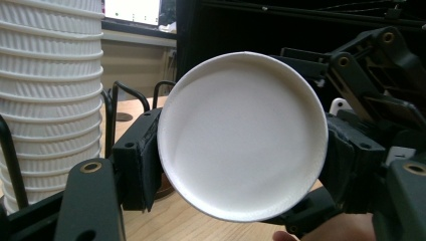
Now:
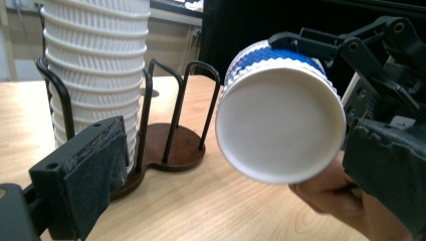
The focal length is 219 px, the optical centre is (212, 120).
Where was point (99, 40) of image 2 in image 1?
[42, 65]
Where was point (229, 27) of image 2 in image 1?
[203, 46]
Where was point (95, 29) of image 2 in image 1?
[35, 53]
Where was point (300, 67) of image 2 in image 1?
moved
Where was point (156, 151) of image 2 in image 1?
hidden
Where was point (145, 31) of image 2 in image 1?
[98, 53]
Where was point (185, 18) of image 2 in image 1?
[158, 40]
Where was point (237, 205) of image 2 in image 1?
[219, 229]
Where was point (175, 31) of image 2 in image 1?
[150, 54]
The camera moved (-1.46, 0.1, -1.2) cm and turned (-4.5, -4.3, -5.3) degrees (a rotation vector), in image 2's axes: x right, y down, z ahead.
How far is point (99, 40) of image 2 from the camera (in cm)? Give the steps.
Match in image 1: (42, 65)
Lens distortion: small
With the camera's turn undone = (42, 65) rotated by (4.5, 4.3, 5.3) degrees = (69, 35)
Disparity in x = 69 - 99 = -30 px
Pixels from centre = 69 - 212 = -143 px
Depth = (focal length × move right - pixels from centre × move ahead) / disparity = (219 × (-1.46) - (-143) × (-1.2)) / (-30) = (-319.74 - 171.6) / (-30) = -491.34 / (-30) = 16.4 cm
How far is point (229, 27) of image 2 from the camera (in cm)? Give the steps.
Match in image 1: (203, 46)
Lens distortion: small
With the camera's turn undone = (203, 46) rotated by (4.5, 4.3, 5.3) degrees = (227, 26)
Disparity in x = 227 - 229 = -2 px, too small to triangulate
Depth ≈ 143.6 cm
